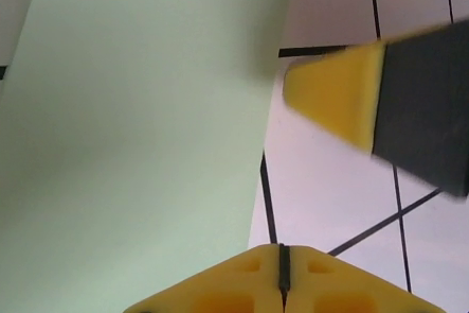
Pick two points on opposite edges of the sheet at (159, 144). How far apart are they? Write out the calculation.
Actual size ~ 9.7 cm
Opposite edges: (1, 94), (259, 177)
Size in pixels = sqrt((259 - 1)**2 + (177 - 94)**2) = 271 px
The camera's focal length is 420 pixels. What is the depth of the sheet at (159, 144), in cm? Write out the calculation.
Depth = focal length * actual size / size in pixels = 420 * 9.7 / 271 = 15.0 cm
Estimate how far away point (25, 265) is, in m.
0.118
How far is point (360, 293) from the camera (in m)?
0.071
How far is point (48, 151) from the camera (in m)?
0.123
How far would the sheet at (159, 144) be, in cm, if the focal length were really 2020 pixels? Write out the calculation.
Depth = focal length * actual size / size in pixels = 2020 * 9.7 / 271 = 72.3 cm
